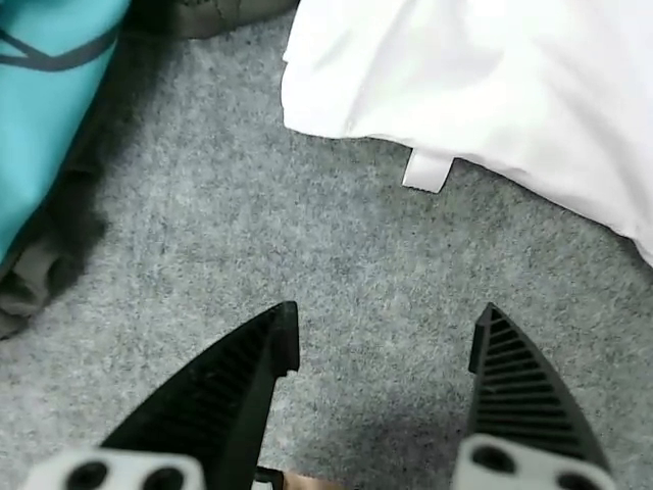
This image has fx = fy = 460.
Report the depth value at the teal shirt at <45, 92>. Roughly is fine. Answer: 0.13 m.
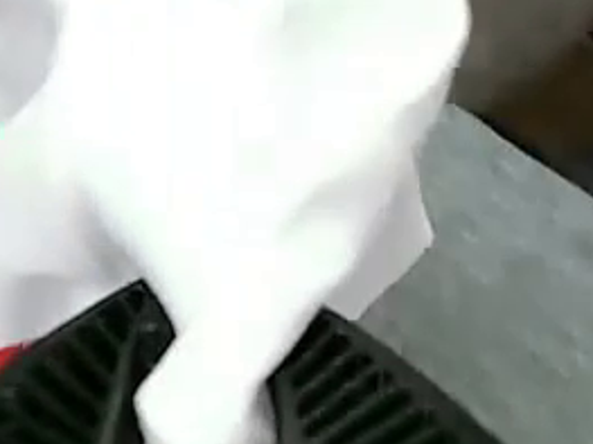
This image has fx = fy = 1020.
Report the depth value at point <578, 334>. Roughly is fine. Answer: 0.38 m.
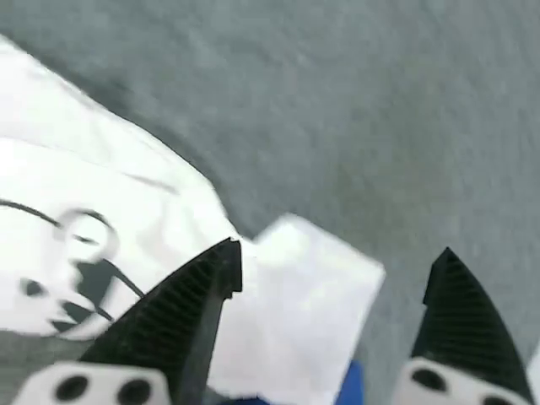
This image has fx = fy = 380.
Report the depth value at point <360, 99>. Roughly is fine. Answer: 0.26 m.
